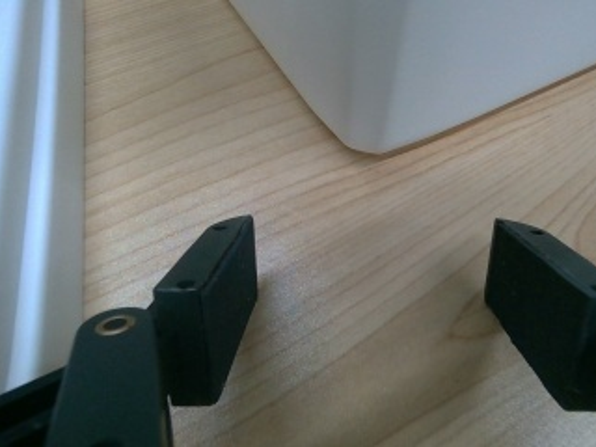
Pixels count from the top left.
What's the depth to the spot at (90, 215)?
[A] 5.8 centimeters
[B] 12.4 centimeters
[B] 12.4 centimeters
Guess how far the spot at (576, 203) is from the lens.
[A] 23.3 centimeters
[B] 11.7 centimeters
[B] 11.7 centimeters
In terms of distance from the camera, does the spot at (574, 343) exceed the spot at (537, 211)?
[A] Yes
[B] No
[B] No
